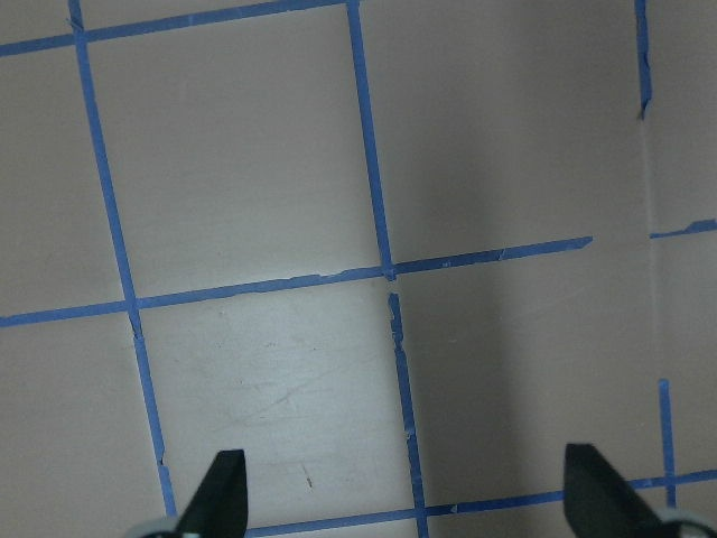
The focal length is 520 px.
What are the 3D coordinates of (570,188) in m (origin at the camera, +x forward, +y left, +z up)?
(0.467, -0.188, 0.074)

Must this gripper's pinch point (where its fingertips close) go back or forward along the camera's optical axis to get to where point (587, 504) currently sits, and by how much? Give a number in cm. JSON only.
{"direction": "back", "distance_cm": 3.0}

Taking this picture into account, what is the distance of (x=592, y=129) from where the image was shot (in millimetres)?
460

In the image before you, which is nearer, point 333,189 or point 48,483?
point 333,189

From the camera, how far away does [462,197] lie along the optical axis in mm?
470

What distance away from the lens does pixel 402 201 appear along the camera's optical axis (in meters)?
0.471

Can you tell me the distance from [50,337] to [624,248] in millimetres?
540

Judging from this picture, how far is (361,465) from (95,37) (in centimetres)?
46.0

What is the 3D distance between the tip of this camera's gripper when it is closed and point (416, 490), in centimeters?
38.2

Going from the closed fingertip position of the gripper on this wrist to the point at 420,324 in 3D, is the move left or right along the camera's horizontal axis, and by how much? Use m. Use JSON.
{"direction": "right", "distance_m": 0.043}

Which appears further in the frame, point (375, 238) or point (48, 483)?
point (48, 483)

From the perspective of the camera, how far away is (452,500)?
507 mm

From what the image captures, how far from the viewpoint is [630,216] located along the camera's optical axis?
47.0 cm

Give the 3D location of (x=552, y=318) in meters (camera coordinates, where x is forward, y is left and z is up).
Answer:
(0.483, -0.177, -0.044)

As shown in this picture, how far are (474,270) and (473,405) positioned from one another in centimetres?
12.9

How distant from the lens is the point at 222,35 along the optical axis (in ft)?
1.487

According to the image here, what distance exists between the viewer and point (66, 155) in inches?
18.44

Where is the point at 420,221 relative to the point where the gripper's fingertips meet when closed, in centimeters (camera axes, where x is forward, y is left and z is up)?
(31.3, -4.1, 10.3)

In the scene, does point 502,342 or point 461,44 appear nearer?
point 461,44

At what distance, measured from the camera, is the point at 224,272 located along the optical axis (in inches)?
18.93

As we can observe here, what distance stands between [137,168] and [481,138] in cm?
31.0

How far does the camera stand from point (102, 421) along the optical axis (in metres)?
0.501

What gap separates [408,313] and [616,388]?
0.689 feet

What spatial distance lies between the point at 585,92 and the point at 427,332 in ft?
0.837

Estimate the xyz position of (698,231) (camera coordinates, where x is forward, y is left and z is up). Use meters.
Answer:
(0.471, -0.306, 0.036)
